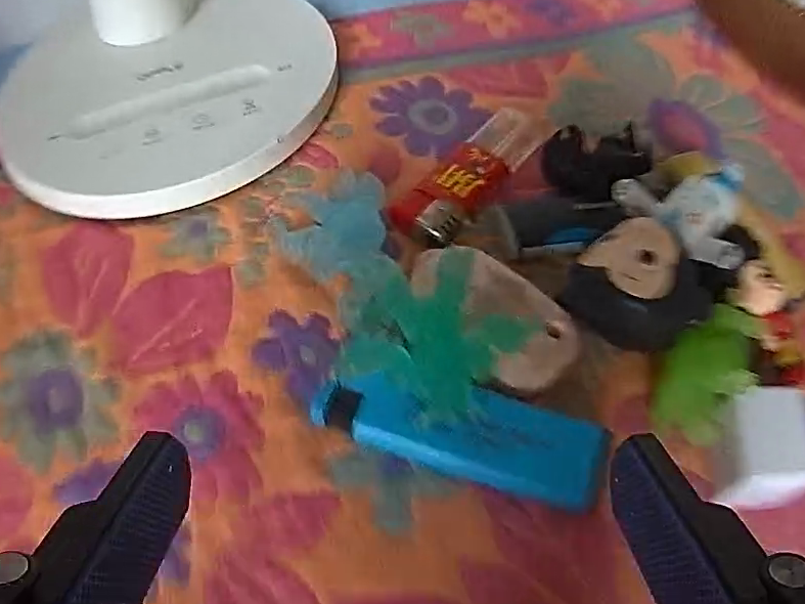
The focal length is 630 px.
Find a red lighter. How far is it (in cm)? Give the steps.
Position in the image: (454, 192)
Endpoints: (450, 152), (491, 201)
Size in pixels = √((491 - 450)² + (201 - 152)²) = 64 px
True size ≈ 2.4 cm
Depth = focal length × true size / size in pixels = 630 × 2.4 / 64 = 23.6 cm
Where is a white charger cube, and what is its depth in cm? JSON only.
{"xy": [771, 445], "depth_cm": 14.7}
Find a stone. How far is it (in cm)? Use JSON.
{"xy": [532, 354], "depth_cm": 18.1}
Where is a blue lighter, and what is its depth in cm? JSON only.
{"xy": [475, 433], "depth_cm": 16.3}
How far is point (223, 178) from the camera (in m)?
0.217
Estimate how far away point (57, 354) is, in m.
0.182
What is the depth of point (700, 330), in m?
0.170
